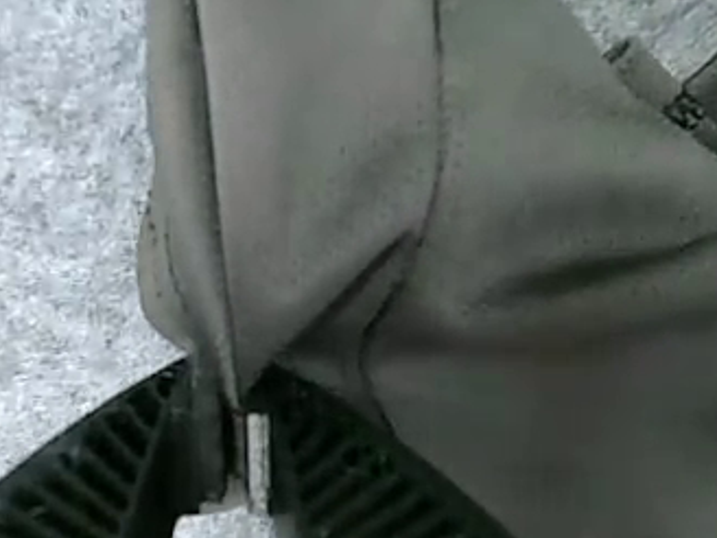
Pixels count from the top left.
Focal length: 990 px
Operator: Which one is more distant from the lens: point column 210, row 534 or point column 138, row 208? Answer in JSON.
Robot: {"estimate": "point column 210, row 534"}
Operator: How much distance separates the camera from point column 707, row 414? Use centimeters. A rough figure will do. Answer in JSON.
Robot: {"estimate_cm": 17}
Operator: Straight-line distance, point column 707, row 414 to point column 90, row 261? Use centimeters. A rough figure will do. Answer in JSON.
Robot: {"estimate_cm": 11}
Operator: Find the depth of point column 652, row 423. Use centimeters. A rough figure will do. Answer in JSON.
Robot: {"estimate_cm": 17}
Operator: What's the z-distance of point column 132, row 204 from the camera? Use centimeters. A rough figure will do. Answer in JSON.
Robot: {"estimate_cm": 17}
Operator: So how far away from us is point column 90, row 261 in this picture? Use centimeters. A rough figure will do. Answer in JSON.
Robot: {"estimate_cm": 17}
